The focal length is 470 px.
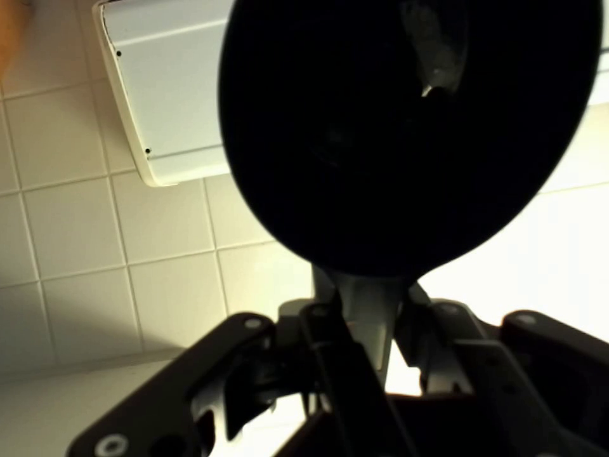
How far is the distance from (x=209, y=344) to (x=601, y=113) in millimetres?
612

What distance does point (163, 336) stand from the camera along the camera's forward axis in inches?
22.65

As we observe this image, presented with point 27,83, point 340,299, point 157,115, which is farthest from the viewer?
point 27,83

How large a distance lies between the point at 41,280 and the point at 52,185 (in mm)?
121

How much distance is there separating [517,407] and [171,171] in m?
0.423

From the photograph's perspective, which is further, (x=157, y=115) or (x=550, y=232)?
(x=550, y=232)

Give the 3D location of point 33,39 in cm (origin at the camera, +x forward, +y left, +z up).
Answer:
(54.2, 32.5, 22.7)

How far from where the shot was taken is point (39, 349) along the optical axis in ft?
1.887

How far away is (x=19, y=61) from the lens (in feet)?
1.783

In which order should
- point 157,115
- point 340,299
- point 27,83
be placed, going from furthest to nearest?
1. point 27,83
2. point 157,115
3. point 340,299

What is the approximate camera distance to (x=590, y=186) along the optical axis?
57.8cm

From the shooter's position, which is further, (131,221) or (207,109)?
(131,221)

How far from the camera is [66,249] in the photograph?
22.15 inches

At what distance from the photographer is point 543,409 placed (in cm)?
8.3

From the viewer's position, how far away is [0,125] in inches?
21.59

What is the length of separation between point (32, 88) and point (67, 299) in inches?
10.33

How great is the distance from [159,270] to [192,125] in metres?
0.207

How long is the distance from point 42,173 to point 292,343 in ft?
1.792

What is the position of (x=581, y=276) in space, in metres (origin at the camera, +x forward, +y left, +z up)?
(0.588, -0.336, -0.059)

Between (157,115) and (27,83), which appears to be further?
(27,83)

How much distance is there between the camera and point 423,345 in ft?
0.432

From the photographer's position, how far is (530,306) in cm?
59.1

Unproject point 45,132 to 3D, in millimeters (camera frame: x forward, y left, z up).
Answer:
(549, 316, 116)
